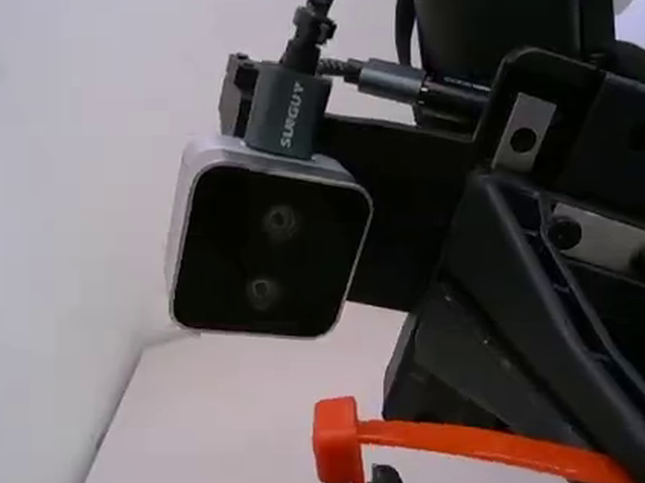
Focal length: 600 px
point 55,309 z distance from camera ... 0.821 m
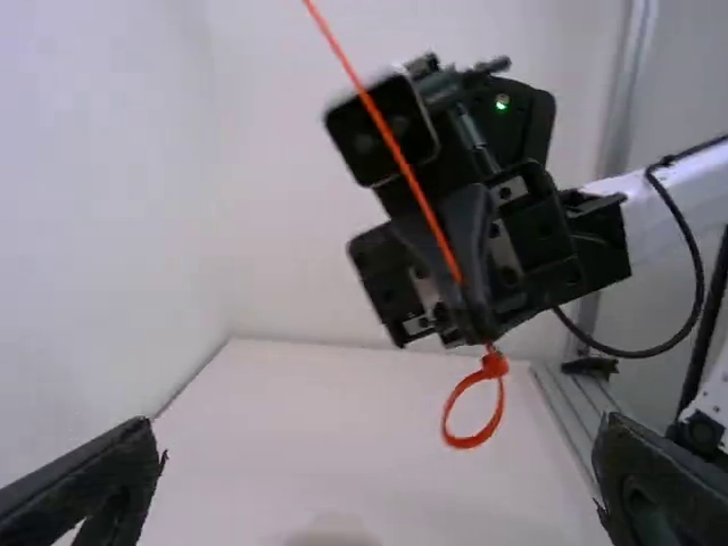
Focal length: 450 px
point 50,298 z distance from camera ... 0.518 m
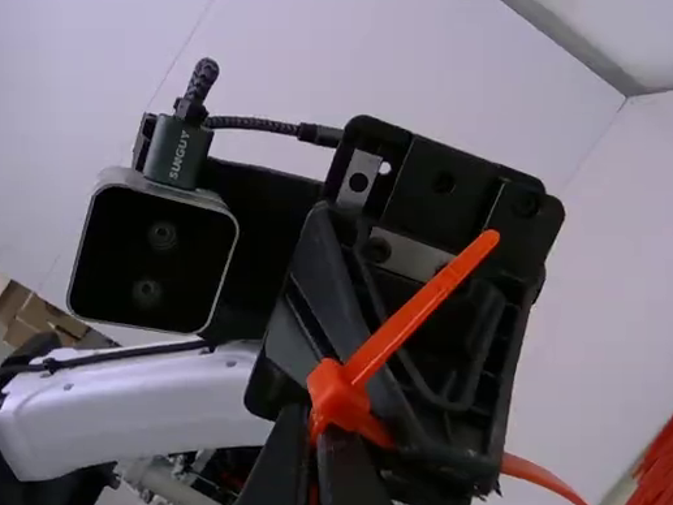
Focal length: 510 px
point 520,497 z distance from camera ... 0.528 m
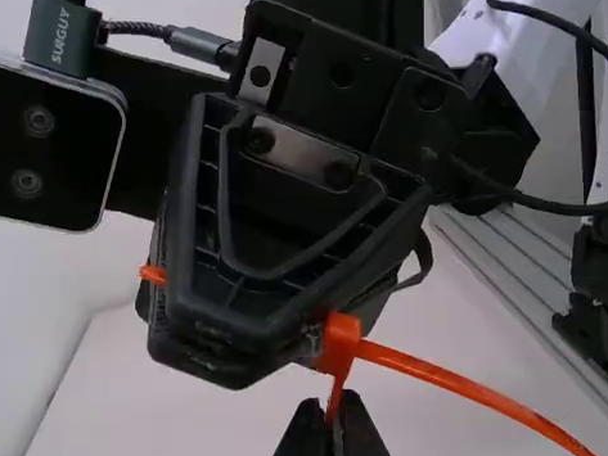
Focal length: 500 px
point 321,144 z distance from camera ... 0.135 m
